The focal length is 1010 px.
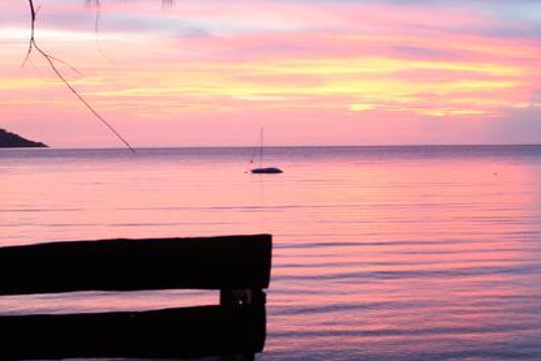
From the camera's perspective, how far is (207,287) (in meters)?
3.45

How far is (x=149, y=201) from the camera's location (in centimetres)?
4103

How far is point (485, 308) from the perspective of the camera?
14.4m

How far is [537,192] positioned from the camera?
49.1 metres

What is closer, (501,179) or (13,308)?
(13,308)

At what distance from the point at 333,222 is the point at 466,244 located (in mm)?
7265

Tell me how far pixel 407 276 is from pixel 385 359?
22.5ft

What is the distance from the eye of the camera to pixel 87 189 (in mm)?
52764

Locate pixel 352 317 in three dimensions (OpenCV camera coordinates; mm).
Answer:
(1068, 1795, 13419)

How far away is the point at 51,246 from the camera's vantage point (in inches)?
127

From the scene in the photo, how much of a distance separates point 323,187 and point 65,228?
3051 cm

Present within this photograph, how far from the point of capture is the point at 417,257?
817 inches

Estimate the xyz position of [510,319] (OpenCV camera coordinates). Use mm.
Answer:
(3121, 1821, 13515)

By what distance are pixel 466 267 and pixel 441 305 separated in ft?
15.4

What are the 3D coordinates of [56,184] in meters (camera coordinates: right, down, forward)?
(-12.77, 0.24, 59.71)

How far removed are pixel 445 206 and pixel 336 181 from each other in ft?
87.8

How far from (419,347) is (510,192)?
1522 inches

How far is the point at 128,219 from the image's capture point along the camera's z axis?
31269 millimetres

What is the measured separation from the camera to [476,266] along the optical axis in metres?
19.4
